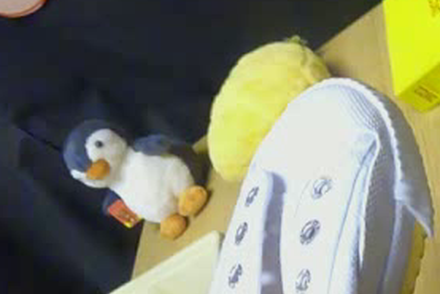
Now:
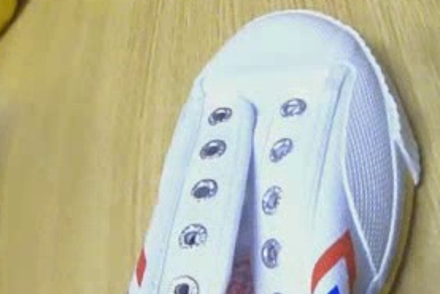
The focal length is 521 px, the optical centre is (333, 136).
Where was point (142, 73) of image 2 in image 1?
out of view
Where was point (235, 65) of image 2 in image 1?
out of view
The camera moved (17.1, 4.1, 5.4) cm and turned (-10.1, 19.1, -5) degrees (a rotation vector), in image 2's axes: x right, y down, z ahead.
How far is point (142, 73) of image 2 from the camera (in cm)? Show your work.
Match in image 1: out of view, so can't triangulate
Depth ≈ 29.7 cm
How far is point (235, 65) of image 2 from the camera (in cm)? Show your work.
Match in image 1: out of view, so can't triangulate
Depth ≈ 19.8 cm
